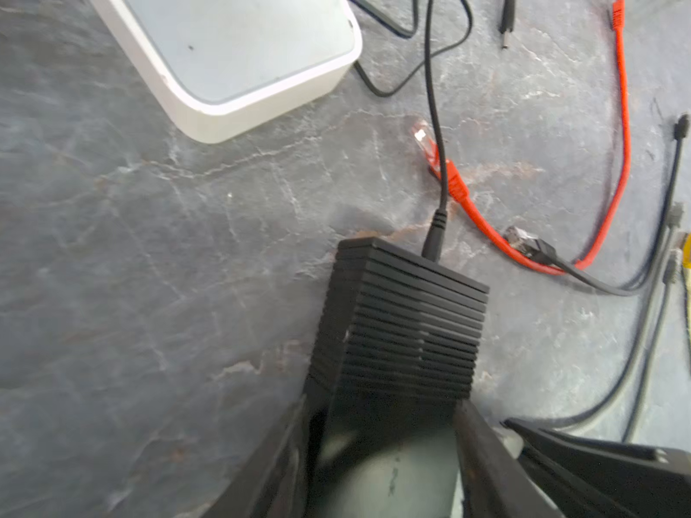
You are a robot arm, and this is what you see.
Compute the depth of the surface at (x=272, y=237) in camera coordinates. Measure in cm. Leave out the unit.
11.4
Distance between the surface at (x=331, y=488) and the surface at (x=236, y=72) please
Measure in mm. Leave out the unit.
118
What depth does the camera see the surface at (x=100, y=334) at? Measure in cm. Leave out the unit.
9.2
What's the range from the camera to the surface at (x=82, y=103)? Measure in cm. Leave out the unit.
9.2
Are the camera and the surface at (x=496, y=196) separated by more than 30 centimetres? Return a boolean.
False
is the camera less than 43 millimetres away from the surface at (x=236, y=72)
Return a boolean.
False
